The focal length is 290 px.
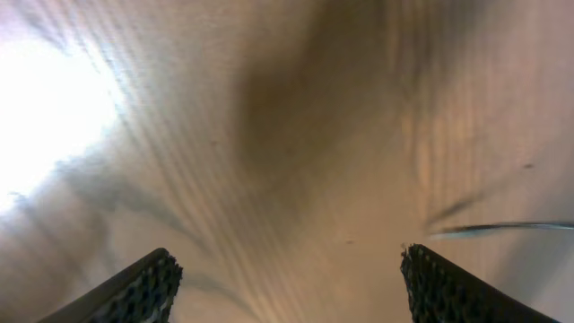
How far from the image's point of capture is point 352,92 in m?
0.21

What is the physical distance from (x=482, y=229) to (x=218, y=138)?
30.7 cm

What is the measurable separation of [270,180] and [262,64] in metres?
0.08

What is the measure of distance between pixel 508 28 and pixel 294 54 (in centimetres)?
18.2

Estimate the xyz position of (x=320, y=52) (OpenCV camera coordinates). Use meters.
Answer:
(0.021, -0.072, 0.192)

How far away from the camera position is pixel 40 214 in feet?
0.58

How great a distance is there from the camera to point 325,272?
271 mm

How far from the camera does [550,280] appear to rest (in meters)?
0.42

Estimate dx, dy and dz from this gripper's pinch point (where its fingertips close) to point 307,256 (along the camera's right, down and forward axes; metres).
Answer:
(0.017, 0.049, 0.161)

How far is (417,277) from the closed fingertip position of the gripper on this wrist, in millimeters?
40

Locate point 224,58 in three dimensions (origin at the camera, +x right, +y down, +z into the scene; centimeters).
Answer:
(-3.9, -6.2, 17.5)

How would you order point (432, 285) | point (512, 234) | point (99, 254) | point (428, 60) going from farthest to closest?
1. point (512, 234)
2. point (428, 60)
3. point (99, 254)
4. point (432, 285)

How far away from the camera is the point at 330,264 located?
0.883 ft

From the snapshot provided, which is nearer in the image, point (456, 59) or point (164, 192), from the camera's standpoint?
point (164, 192)

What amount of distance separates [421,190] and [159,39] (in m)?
0.24

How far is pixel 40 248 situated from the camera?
0.18 m

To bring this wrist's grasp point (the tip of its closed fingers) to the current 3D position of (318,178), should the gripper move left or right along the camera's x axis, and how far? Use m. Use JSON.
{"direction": "right", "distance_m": 0.024}

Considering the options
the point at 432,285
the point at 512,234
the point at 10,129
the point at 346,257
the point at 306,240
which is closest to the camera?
the point at 432,285

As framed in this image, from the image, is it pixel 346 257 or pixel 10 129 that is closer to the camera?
pixel 10 129

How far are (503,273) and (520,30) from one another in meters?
0.30

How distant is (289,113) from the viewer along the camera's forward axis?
0.20 m

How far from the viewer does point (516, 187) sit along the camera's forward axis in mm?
313

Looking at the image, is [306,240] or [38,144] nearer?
[38,144]

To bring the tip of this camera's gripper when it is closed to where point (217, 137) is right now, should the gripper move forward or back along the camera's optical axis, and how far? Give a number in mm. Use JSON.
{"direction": "forward", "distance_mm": 97}

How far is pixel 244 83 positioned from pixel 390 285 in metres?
0.26

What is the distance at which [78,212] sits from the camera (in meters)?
0.18

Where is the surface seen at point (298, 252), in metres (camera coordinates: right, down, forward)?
(0.008, 0.078, 0.252)
